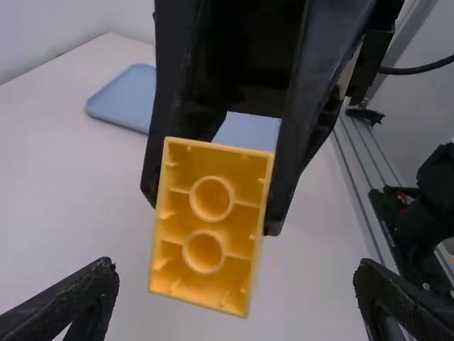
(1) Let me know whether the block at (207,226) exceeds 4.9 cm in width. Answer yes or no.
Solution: no
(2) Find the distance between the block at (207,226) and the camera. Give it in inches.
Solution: 3.2 in
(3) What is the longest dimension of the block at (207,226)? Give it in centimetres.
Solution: 4.7 cm
